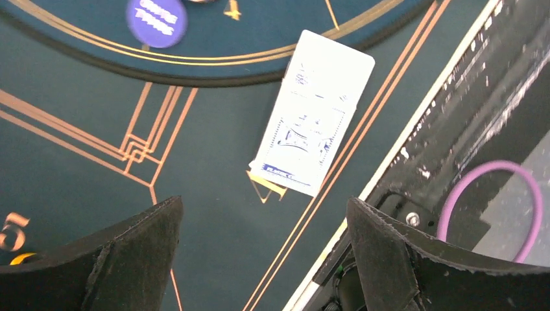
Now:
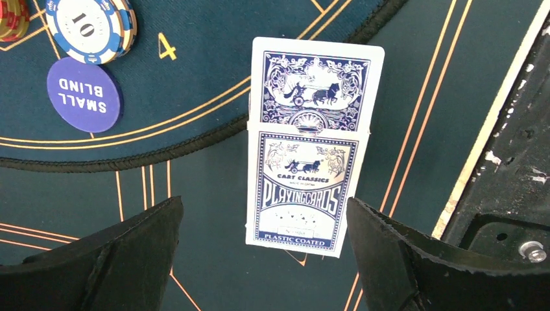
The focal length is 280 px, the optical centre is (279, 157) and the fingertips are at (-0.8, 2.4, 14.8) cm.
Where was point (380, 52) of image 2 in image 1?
[372, 60]
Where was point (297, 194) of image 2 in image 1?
[300, 139]
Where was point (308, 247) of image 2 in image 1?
[294, 183]
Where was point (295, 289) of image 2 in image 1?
[251, 223]
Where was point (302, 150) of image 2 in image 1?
[312, 108]
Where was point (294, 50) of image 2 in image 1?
[325, 44]
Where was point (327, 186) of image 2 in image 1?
[320, 138]
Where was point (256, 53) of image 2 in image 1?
[302, 39]
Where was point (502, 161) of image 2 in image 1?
[409, 156]
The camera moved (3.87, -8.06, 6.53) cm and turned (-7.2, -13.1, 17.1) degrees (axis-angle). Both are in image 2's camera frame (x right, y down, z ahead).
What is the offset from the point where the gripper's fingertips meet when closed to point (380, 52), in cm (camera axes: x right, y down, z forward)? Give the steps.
In image 1: (372, 60)
Lens distortion: small
Corrected for the turn = (372, 60) rotated by (7.2, 13.1, -17.1) degrees = (412, -32)
Shift in y = -32 - 52 = -84 px
Pixels from centre = -32 - 157 = -189 px
Depth = (focal length * move down - pixels from centre * move ahead) / shift = (280 * (-8.06) - (-189) * 6.53) / (-84) = (-2256.8 - (-1234.17)) / (-84) = -1022.63 / (-84) = 12.2 cm
Right of the camera = (x - centre x) * depth / focal length = (380 - 279) * 12.2 / 280 = 4.4 cm
Down from the camera = (y - centre y) * depth / focal length = (52 - 157) * 12.2 / 280 = -4.6 cm
From the fingertips = (right, down, depth) - fingertips = (4.4, -4.6, 12.2) - (-0.8, 2.4, 14.8) = (5.2, -7.0, -2.6) cm
Between the fingers? no
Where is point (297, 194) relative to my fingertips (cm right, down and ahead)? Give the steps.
In image 1: (300, 139)
Lens distortion: small
Corrected for the turn = (300, 139) rotated by (7.2, 13.1, -17.1) degrees = (355, 86)
Shift in y = 86 - 194 = -108 px
Pixels from centre = 86 - 157 = -71 px
Depth = (focal length * move down - pixels from centre * move ahead) / shift = (280 * (-8.06) - (-71) * 6.53) / (-108) = (-2256.8 - (-463.63)) / (-108) = -1793.17 / (-108) = 16.6 cm
Right of the camera = (x - centre x) * depth / focal length = (297 - 279) * 16.6 / 280 = 1.1 cm
Down from the camera = (y - centre y) * depth / focal length = (194 - 157) * 16.6 / 280 = 2.2 cm
From the fingertips = (right, down, depth) - fingertips = (1.1, 2.2, 16.6) - (-0.8, 2.4, 14.8) = (1.9, -0.2, 1.8) cm
Between the fingers? maybe
